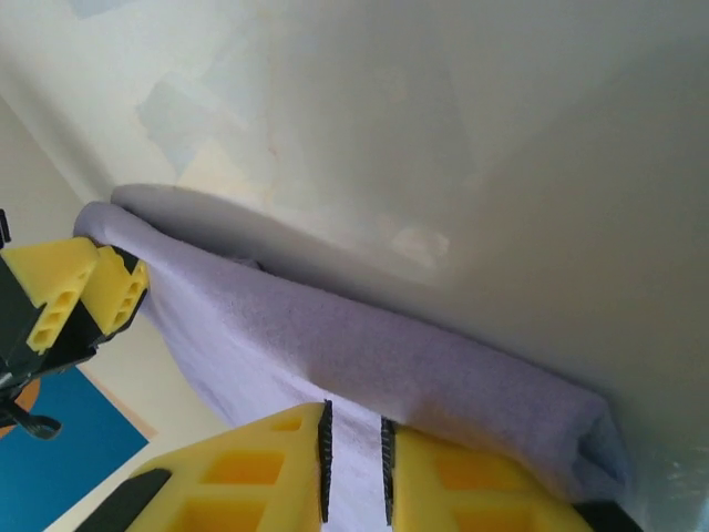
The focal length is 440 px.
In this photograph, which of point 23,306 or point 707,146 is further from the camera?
point 23,306

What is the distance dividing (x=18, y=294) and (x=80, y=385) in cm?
44.9

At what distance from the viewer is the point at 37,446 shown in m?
0.564

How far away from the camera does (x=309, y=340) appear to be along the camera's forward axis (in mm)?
101

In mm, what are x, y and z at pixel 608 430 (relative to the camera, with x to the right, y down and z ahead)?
(39, 25, 65)

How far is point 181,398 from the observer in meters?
0.671

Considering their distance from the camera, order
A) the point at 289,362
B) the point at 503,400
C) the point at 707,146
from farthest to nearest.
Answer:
the point at 289,362, the point at 503,400, the point at 707,146

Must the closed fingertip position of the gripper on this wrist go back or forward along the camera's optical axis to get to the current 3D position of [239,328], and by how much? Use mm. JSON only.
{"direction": "forward", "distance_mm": 26}

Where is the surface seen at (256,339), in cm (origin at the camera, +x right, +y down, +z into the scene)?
(-2.5, 1.9, 11.5)

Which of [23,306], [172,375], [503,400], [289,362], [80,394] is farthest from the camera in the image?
[172,375]

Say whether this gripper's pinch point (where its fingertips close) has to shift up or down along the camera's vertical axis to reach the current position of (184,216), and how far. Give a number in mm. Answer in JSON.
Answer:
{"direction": "up", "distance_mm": 54}

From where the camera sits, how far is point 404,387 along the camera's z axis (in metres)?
0.083

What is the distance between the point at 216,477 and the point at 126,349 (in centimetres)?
63.1

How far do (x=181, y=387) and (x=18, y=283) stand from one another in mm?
500

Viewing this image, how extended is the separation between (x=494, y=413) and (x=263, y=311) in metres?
0.064

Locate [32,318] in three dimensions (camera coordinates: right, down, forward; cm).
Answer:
(-16.0, 2.6, 21.5)

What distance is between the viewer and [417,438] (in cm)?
7.3

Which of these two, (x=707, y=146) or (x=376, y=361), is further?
(x=376, y=361)

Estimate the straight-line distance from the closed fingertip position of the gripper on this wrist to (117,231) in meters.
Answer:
0.186

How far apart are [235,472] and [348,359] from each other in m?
0.032

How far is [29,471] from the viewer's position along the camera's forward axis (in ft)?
1.846

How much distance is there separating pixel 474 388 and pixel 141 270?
248mm

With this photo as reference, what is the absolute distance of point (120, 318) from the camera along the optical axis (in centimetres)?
28.7

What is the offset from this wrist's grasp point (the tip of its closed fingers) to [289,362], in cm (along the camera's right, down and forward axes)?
(-1.7, -1.0, 1.4)

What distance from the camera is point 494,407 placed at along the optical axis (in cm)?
7.1

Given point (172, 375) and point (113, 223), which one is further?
point (172, 375)

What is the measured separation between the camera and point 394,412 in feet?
0.271
